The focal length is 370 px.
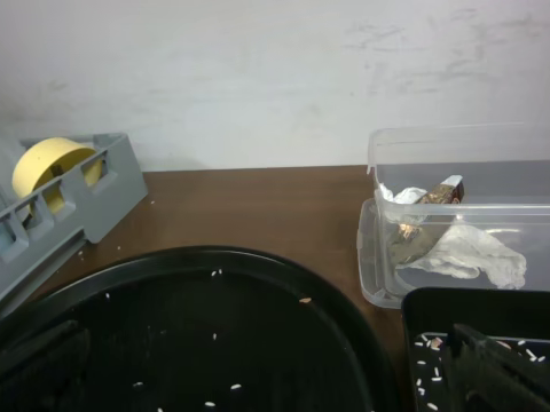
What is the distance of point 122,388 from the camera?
0.941 feet

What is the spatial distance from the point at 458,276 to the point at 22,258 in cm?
43.4

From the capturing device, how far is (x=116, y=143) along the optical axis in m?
0.542

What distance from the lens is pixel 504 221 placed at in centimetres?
27.0

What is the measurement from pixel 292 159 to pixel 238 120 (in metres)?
0.112

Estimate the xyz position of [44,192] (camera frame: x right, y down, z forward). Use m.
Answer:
(-0.264, -0.015, 0.415)

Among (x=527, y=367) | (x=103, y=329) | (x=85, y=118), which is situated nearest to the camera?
(x=527, y=367)

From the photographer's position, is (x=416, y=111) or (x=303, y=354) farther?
(x=416, y=111)

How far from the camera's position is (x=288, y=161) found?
0.640 meters

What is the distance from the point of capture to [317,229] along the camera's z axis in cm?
46.3

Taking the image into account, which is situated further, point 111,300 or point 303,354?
point 111,300

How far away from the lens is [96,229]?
491 mm

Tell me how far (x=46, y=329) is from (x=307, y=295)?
0.257 metres

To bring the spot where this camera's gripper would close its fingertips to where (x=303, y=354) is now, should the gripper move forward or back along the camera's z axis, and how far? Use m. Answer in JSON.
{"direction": "forward", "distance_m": 0.202}

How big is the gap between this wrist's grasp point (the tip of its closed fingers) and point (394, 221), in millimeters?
217

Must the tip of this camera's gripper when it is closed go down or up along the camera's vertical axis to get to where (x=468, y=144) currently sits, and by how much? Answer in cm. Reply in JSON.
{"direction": "up", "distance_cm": 10.3}

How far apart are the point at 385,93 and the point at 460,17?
129mm

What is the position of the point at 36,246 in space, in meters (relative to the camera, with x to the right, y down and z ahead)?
(-0.261, 0.045, 0.396)

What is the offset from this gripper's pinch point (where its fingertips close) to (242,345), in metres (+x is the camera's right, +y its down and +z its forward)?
(-0.025, 0.083, 0.218)

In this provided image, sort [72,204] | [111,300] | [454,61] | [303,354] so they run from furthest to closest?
[454,61] → [72,204] → [111,300] → [303,354]

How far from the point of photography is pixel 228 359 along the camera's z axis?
0.300 metres

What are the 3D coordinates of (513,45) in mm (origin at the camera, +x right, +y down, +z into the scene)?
(315, -212, 494)

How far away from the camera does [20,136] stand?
0.721 meters

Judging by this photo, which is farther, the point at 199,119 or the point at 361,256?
the point at 199,119

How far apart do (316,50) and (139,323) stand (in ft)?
1.423

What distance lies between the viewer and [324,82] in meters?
0.564

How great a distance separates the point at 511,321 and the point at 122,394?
0.305m
